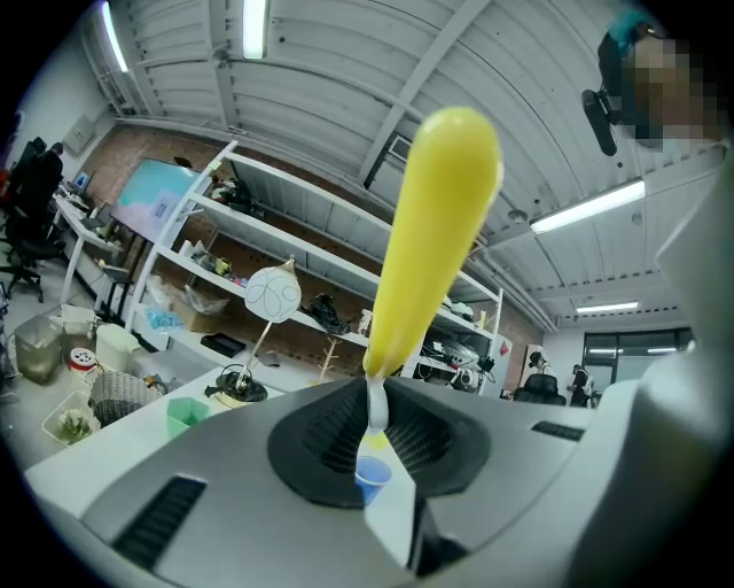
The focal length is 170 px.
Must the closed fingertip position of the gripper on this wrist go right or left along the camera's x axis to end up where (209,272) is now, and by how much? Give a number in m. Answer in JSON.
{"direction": "left", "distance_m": 1.008}

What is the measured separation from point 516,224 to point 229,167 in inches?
132.32

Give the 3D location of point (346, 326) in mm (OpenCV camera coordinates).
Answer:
(-154, 229, 1126)

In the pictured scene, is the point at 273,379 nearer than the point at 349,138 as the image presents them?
Yes

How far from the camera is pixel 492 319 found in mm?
1745

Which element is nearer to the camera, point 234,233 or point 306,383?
point 306,383

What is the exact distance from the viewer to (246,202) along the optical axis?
3.286 ft

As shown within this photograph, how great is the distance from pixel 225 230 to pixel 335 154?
162.1 cm

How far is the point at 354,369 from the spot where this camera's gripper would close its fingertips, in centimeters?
184.4

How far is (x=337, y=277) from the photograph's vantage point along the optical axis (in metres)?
1.612

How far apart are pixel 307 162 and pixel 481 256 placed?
262.0 cm

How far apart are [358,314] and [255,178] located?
164.1cm

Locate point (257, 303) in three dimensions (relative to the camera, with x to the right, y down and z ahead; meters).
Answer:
(-0.252, 0.026, 0.347)

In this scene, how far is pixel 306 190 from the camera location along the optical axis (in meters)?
1.145

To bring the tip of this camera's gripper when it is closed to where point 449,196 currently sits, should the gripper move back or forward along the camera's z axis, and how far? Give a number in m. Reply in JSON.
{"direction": "back", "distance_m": 0.057}

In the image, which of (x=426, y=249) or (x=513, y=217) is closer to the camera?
(x=426, y=249)

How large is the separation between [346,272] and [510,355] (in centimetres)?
371.4

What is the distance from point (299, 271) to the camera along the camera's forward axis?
168.5cm

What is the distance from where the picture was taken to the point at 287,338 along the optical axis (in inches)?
62.30

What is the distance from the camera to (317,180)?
1.872 metres

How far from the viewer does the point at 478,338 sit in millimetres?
1826

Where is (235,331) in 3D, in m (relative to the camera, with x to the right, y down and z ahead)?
(-1.292, 0.377, 1.401)

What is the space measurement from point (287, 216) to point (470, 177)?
198.6cm

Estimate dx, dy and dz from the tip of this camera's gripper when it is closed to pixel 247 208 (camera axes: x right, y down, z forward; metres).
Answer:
(-0.851, -0.627, 0.864)

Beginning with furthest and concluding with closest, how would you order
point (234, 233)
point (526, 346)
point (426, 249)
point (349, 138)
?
point (526, 346) > point (349, 138) > point (234, 233) > point (426, 249)

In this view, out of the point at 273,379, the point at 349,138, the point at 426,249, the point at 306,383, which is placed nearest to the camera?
the point at 426,249

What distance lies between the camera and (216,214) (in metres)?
1.013
